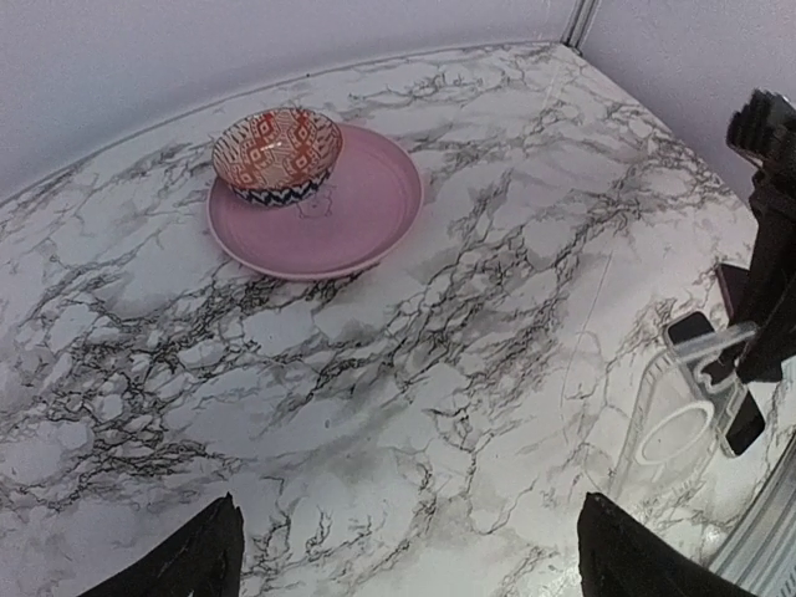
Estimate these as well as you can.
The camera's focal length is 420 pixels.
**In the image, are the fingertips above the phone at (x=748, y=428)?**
no

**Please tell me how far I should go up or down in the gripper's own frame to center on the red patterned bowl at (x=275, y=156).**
6.3 cm up

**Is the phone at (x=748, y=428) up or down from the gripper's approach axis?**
down

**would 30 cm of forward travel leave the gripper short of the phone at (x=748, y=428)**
no

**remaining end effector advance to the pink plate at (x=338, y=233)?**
29.8 cm

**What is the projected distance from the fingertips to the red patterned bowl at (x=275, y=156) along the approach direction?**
35.2 cm

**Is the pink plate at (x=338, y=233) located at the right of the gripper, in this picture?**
no

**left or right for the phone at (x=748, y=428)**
right

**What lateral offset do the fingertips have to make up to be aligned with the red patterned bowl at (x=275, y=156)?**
13.2 cm to the left

